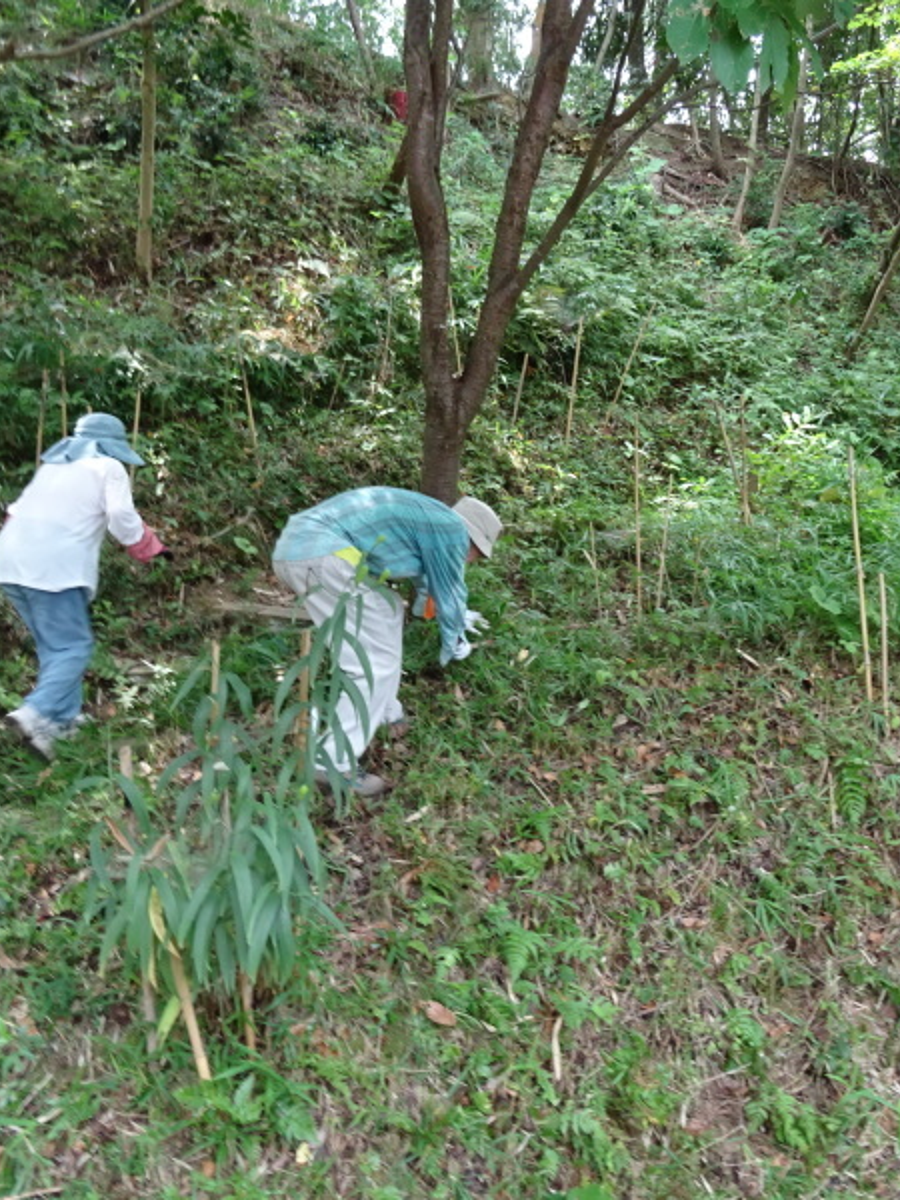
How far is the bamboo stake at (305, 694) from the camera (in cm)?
297.9
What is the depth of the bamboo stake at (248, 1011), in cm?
276.4
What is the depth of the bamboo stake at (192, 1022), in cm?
257.6
